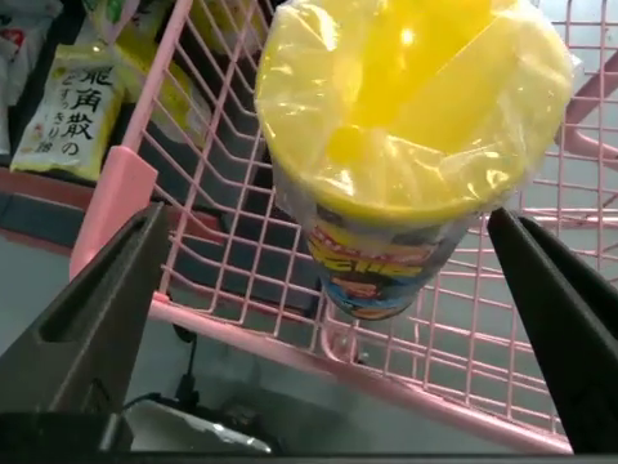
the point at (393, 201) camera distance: 9 centimeters.
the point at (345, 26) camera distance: 9 centimeters.
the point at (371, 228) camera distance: 10 centimeters.
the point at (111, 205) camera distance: 19 centimeters.
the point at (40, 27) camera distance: 57 centimeters.
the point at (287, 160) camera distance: 9 centimeters.
